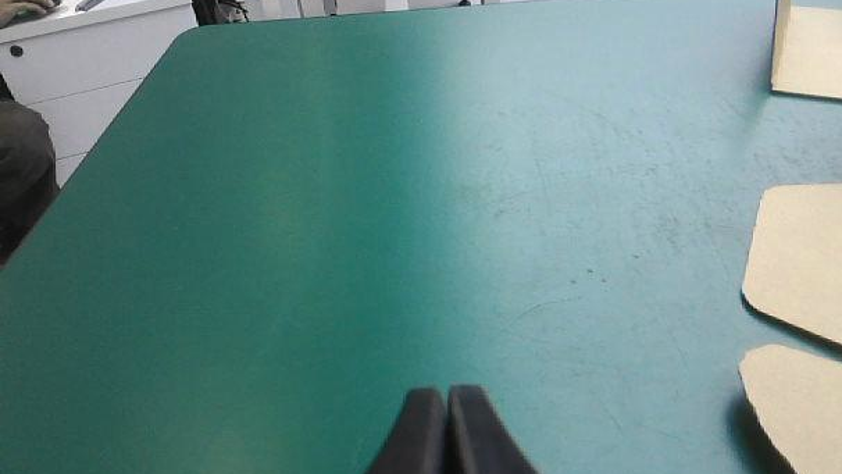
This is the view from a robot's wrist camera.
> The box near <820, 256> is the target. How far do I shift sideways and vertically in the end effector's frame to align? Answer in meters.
0.213 m to the right, 0.064 m down
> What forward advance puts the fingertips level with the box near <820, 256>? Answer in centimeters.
25.8 cm
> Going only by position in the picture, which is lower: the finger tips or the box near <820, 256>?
the finger tips
